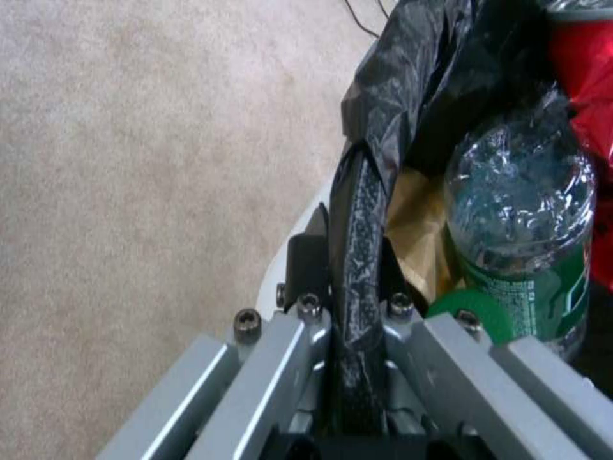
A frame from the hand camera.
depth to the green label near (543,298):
14.4 cm
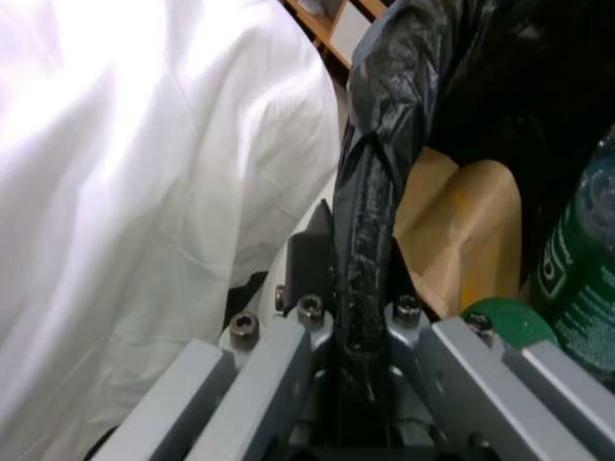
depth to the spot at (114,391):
21.8 cm
